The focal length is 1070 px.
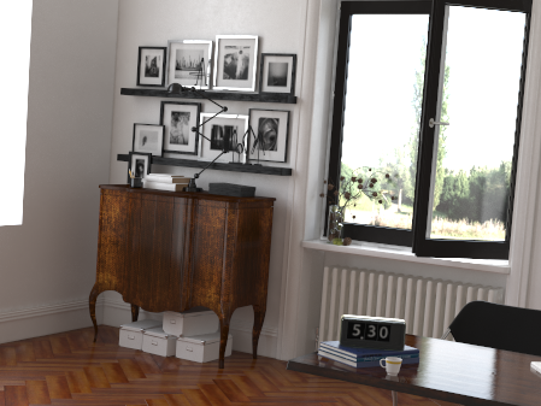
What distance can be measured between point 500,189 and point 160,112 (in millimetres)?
2747

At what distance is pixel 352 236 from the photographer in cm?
795

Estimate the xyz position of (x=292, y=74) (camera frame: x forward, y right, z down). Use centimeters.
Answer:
(783, 16, -94)

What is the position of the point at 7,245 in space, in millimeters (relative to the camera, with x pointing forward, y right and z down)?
(7780, -1934, 310)

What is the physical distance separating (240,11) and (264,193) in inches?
54.4

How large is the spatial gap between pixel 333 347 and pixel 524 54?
136 inches

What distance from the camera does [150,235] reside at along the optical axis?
7693mm

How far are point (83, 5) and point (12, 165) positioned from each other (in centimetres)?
139

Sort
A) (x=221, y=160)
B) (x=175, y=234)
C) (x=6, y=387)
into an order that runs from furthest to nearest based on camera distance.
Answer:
(x=221, y=160)
(x=175, y=234)
(x=6, y=387)

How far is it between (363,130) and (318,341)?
1.59 m

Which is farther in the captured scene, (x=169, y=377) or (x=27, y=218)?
(x=27, y=218)

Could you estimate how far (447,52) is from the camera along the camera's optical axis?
23.2ft

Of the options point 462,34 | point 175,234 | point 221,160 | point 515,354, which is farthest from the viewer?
point 221,160

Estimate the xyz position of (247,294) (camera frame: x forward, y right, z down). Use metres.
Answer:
(7.68, -0.17, 0.66)

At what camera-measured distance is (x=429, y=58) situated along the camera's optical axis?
23.1 ft

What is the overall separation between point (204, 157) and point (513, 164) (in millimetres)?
2353

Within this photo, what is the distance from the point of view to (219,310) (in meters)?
7.47

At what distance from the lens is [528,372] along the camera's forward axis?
4544 millimetres

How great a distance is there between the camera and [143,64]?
8.50 metres

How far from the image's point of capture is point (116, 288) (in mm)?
7930

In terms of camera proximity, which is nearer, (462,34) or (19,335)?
(462,34)

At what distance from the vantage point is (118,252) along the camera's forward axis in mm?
7911
